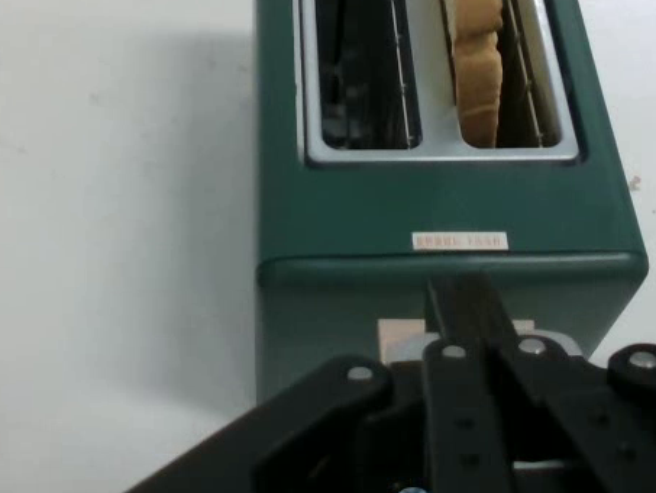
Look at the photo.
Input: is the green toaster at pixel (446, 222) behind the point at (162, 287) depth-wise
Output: nope
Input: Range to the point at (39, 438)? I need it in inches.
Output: Approximately 15.7 inches.
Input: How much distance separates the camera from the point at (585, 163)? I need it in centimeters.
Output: Looks like 29.4 centimeters.
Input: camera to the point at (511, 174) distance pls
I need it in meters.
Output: That's 0.290 meters.
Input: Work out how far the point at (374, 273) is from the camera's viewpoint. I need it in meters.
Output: Estimated at 0.273 meters.
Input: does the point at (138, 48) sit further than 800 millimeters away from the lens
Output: nope
